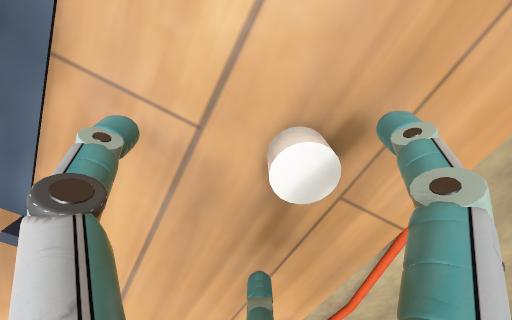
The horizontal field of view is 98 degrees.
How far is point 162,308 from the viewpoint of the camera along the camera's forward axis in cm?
24.3

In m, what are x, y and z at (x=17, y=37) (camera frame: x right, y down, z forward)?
(-0.134, -0.069, 0.125)

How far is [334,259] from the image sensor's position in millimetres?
209

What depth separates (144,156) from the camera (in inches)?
6.32

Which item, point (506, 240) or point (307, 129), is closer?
point (307, 129)

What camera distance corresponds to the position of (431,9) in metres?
0.121

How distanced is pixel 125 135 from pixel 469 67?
0.197 meters

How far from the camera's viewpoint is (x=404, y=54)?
0.431 feet

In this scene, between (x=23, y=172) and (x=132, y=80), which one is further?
(x=23, y=172)

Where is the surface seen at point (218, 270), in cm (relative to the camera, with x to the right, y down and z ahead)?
(-3.6, 10.7, 21.6)

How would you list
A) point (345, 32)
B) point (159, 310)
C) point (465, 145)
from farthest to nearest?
1. point (159, 310)
2. point (465, 145)
3. point (345, 32)

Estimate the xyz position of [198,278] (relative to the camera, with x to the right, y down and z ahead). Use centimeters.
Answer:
(-5.7, 11.8, 22.1)

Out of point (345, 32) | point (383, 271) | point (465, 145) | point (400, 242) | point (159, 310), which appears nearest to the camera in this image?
point (345, 32)

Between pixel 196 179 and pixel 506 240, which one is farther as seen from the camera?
pixel 506 240

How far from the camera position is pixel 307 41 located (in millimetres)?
128

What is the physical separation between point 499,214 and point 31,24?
71.31 inches

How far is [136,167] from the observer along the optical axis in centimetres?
16.5

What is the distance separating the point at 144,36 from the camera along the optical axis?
127mm

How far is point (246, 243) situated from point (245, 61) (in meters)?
0.150

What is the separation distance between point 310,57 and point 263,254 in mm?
168

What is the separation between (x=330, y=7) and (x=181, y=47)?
8.6cm

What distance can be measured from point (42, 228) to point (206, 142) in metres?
0.107

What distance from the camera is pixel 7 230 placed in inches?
6.62
